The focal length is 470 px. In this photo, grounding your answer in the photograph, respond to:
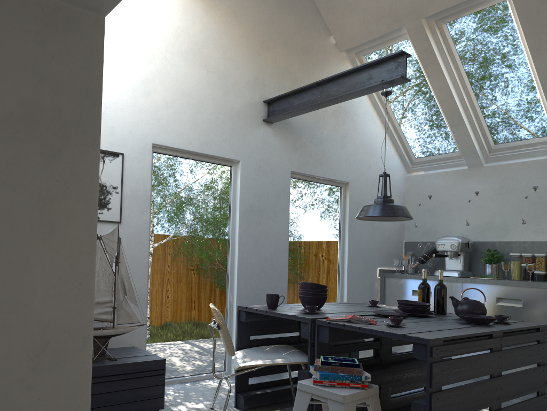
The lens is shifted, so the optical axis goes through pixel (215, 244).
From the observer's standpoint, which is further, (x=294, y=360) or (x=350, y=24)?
(x=350, y=24)

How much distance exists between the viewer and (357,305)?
4.14m

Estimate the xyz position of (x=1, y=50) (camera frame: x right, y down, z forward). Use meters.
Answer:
(-0.76, -0.70, 1.68)

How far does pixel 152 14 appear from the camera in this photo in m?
4.06

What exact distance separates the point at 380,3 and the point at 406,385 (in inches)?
149

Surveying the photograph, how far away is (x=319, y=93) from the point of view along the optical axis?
4.27m

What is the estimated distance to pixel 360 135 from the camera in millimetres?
5726

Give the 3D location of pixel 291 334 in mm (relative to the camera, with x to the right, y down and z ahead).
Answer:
(821, 980, 5136)

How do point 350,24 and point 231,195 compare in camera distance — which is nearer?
point 231,195

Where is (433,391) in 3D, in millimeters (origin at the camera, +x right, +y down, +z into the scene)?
(1107, 746, 2393)

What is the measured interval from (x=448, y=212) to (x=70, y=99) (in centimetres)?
527

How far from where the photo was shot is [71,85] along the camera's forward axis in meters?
1.83

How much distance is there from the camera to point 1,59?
66.3 inches

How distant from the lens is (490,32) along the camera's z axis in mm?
4584

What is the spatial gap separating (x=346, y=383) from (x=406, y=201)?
443 cm

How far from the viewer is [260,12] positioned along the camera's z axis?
4.78 m

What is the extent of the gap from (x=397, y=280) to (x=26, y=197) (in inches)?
197

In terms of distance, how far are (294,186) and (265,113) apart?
87 centimetres

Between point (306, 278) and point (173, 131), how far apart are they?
2254mm

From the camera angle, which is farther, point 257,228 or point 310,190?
point 310,190

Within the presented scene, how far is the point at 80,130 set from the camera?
185cm

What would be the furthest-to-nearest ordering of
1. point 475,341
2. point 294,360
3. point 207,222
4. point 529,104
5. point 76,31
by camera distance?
point 529,104 → point 207,222 → point 294,360 → point 475,341 → point 76,31

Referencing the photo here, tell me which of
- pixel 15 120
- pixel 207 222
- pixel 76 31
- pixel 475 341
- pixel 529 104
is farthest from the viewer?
pixel 529 104
